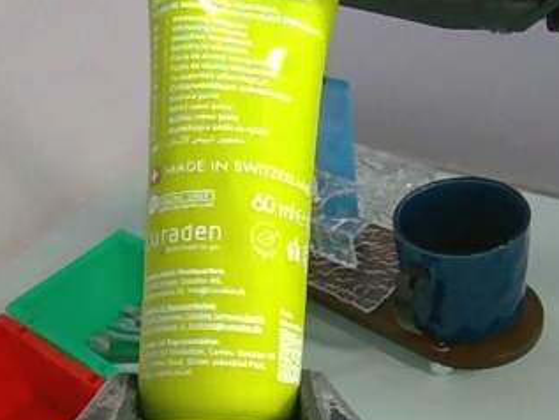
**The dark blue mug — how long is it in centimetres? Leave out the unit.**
11.6

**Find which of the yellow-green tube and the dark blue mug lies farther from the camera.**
dark blue mug

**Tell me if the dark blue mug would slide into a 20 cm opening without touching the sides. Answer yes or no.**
Yes.

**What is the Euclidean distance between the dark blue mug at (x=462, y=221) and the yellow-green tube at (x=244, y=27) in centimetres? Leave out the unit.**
42.8

